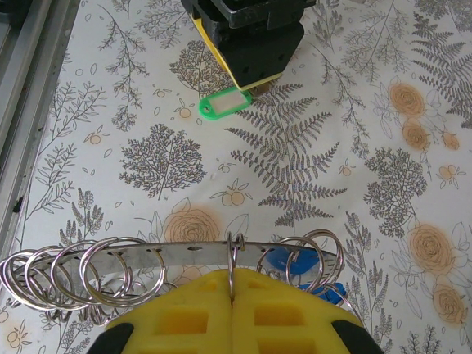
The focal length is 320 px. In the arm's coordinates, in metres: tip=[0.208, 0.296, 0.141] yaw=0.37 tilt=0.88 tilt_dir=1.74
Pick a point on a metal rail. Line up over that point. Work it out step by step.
Metal rail: at (4, 90)
Where the gripper would land: (184, 297)
Offset right in the image ≈ -0.142 m
Offset up in the image ≈ 0.144 m
Image right, in the arm's axes = (cos(yaw), sin(yaw)) = (cos(0.37), sin(0.37)) = (0.932, 0.362)
Image up, in the arm's axes = (-sin(yaw), cos(yaw)) = (-0.362, 0.932)
Move = offset right × image right + offset up × image up = -0.142 × (0.932, 0.362) + 0.144 × (-0.362, 0.932) = (-0.184, 0.083) m
New position = tip + move = (0.208, 0.296) + (-0.184, 0.083) = (0.024, 0.379) m
Length of the move = √((-0.184)² + 0.083²) = 0.202 m
Lined up before moving (within 0.02 m)? 0.202 ≥ 0.02, so no
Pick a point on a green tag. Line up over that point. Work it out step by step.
Green tag: at (223, 104)
Where the gripper would land: (184, 297)
Offset right in the image ≈ 0.027 m
Offset up in the image ≈ 0.149 m
Image right, in the arm's axes = (cos(yaw), sin(yaw)) = (cos(0.37), sin(0.37)) = (0.932, 0.362)
Image up, in the arm's axes = (-sin(yaw), cos(yaw)) = (-0.362, 0.932)
Move = offset right × image right + offset up × image up = 0.027 × (0.932, 0.362) + 0.149 × (-0.362, 0.932) = (-0.029, 0.149) m
New position = tip + move = (0.208, 0.296) + (-0.029, 0.149) = (0.179, 0.445) m
Length of the move = √((-0.029)² + 0.149²) = 0.152 m
Lined up before moving (within 0.02 m)? 0.152 ≥ 0.02, so no
